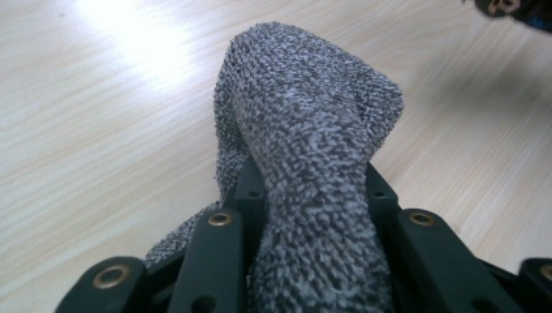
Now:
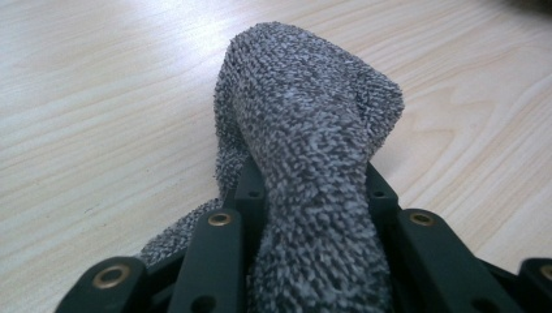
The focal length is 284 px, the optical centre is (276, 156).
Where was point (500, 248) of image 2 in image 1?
hidden
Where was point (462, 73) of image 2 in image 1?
hidden
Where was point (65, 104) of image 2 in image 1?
out of view
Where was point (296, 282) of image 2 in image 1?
on the gripper
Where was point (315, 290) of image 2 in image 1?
on the gripper
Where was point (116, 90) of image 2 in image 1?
out of view
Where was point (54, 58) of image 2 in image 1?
out of view
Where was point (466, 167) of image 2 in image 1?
hidden
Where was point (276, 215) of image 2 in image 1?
on the gripper
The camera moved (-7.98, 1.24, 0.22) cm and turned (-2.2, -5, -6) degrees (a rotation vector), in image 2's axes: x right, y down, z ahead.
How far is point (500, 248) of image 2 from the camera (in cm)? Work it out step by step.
Match in image 1: hidden, so can't triangulate
Depth ~ 12.6 cm
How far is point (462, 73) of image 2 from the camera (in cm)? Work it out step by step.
Match in image 1: hidden, so can't triangulate
Depth ~ 18.9 cm
